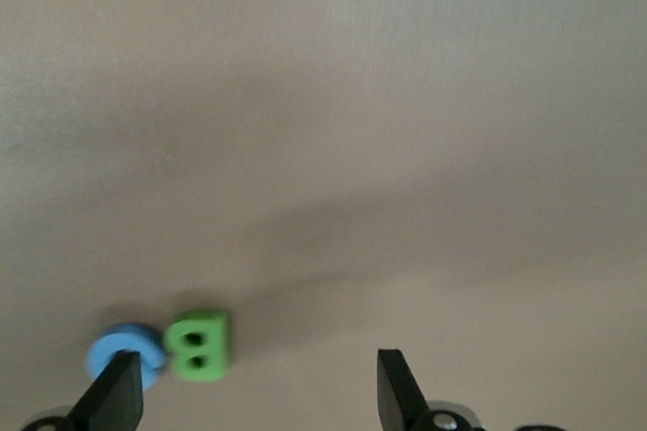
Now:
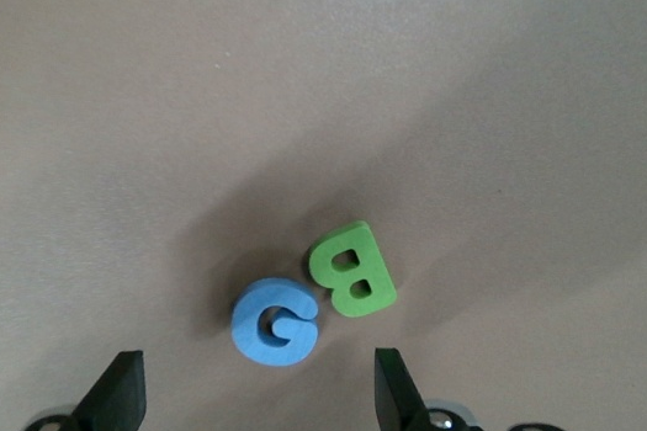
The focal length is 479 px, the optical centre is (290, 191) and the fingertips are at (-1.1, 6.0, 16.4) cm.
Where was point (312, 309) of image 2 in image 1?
[156, 363]
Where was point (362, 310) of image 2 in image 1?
[192, 378]
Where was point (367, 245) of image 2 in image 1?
[216, 334]
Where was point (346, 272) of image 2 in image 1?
[191, 348]
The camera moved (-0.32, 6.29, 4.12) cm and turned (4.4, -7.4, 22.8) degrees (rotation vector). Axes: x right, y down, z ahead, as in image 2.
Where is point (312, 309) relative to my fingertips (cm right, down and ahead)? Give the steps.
Match in image 1: (156, 363)
Lens distortion: small
Corrected for the turn = (156, 363) rotated by (-4.4, 7.4, -22.8) degrees = (301, 429)
Disparity in y = 429 − 309 = 120 px
Pixels from centre = 429 − 191 = 238 px
Depth = (focal length × move down − pixels from centre × move ahead) ÷ disparity = (479 × 6.29 − 238 × 4.12) ÷ 120 = (3012.91 − 980.56) ÷ 120 = 2032.35 ÷ 120 = 16.9 cm
Right of the camera = (x − centre x) × depth ÷ focal length = (312 − 290) × 16.9 ÷ 479 = 0.8 cm
Down from the camera = (y − centre y) × depth ÷ focal length = (309 − 191) × 16.9 ÷ 479 = 4.2 cm
From the fingertips = (right, down, depth) − fingertips = (0.8, 4.2, 16.9) − (-1.1, 6.0, 16.4) = (1.9, -1.8, 0.5) cm
Between the fingers? maybe
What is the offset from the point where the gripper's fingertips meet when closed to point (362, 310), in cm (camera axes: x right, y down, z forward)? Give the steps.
Match in image 1: (192, 378)
Lens distortion: small
Corrected for the turn = (192, 378) rotated by (-4.4, 7.4, -22.8) degrees = (340, 431)
Disparity in y = 431 − 310 = 121 px
Pixels from centre = 431 − 191 = 240 px
Depth = (focal length × move down − pixels from centre × move ahead) ÷ disparity = (479 × 6.29 − 240 × 4.12) ÷ 121 = (3012.91 − 988.8) ÷ 121 = 2024.11 ÷ 121 = 16.7 cm
Right of the camera = (x − centre x) × depth ÷ focal length = (362 − 290) × 16.7 ÷ 479 = 2.5 cm
Down from the camera = (y − centre y) × depth ÷ focal length = (310 − 191) × 16.7 ÷ 479 = 4.1 cm
From the fingertips = (right, down, depth) − fingertips = (2.5, 4.1, 16.7) − (-1.1, 6.0, 16.4) = (3.6, -1.9, 0.3) cm
Between the fingers? maybe
